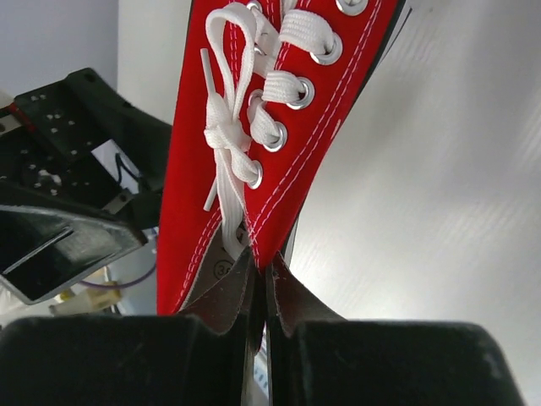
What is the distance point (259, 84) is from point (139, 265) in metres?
0.72

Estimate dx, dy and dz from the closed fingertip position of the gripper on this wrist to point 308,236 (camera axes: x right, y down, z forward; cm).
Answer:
(4.2, 1.1, 18.4)

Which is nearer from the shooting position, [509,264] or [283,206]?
[283,206]

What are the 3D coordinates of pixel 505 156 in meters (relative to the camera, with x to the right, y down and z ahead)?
(0.140, -0.029, 0.194)

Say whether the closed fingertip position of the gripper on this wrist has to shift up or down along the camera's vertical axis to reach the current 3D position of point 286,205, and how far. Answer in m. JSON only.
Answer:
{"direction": "up", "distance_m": 0.020}

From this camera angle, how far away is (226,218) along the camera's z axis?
0.432ft

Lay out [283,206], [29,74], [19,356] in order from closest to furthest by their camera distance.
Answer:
[19,356], [283,206], [29,74]

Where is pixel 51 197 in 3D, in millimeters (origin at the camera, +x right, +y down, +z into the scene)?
(-107, -4, 160)

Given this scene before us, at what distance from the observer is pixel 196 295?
0.13 m

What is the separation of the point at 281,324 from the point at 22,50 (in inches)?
28.31

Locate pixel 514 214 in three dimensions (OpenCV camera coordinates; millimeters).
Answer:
(147, 5, 197)

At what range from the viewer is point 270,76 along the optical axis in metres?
0.10

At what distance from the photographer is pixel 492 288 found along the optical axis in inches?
8.47

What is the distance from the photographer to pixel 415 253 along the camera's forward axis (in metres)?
0.25

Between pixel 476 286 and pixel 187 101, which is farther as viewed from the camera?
pixel 476 286

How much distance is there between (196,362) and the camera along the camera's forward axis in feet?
0.10

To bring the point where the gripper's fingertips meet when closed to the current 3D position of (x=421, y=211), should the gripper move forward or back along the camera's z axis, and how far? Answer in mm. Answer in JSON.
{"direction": "forward", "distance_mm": 91}

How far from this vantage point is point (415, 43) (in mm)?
218

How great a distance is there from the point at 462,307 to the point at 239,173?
0.20 metres

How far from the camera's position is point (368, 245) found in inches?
11.05

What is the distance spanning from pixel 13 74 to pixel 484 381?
2.506 ft

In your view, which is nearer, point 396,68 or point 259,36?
point 259,36

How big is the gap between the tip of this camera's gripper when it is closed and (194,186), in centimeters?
4.1

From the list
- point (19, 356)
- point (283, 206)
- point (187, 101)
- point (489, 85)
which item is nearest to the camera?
point (19, 356)

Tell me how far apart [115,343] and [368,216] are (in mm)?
262

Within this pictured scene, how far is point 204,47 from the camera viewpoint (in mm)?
133

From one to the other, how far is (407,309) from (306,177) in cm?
21.0
